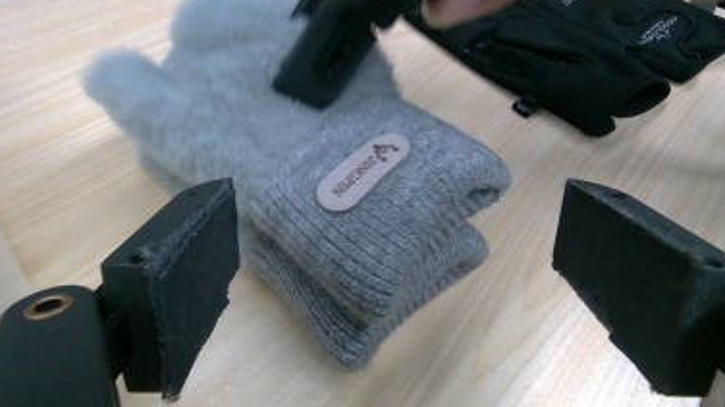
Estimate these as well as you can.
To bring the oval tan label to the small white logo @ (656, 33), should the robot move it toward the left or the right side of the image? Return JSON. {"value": "right"}
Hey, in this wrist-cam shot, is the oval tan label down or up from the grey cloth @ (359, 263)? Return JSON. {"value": "up"}
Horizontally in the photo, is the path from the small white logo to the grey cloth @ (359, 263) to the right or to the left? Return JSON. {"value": "left"}
